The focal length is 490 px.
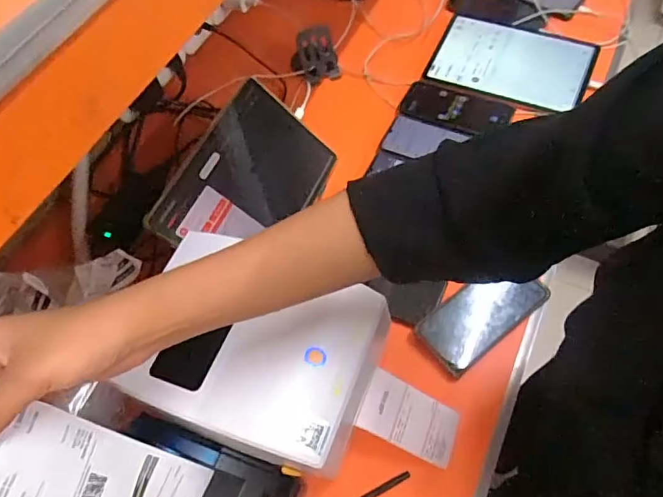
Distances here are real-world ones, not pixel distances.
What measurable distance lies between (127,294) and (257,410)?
0.529 feet

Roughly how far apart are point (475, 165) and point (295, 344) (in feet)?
0.73

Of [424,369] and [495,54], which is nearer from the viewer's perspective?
[424,369]

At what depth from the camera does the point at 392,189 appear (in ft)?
1.09

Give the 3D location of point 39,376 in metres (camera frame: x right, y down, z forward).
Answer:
(-0.154, 0.069, 0.268)

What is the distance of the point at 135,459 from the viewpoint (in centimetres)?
38.7

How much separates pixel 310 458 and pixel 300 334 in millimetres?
105

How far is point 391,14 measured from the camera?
42.20 inches

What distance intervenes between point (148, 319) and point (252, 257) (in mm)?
71

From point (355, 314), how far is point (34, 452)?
0.26 metres

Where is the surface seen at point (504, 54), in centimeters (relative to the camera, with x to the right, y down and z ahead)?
(29.4, -32.7, 82.1)

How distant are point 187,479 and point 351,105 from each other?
66.6cm

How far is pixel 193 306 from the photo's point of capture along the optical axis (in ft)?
1.00

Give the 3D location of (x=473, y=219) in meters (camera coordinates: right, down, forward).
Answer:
(0.099, -0.020, 0.331)

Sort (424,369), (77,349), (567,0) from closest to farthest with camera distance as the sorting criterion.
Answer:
(77,349) < (424,369) < (567,0)

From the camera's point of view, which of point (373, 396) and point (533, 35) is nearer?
point (373, 396)

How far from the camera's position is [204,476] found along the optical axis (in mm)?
454

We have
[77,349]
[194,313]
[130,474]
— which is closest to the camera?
[77,349]

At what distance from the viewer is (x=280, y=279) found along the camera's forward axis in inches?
12.42

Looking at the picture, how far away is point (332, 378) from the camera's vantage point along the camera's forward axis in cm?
42.3

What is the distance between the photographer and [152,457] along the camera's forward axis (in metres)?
0.40

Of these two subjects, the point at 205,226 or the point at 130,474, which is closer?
the point at 130,474

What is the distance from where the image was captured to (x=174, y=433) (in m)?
0.45
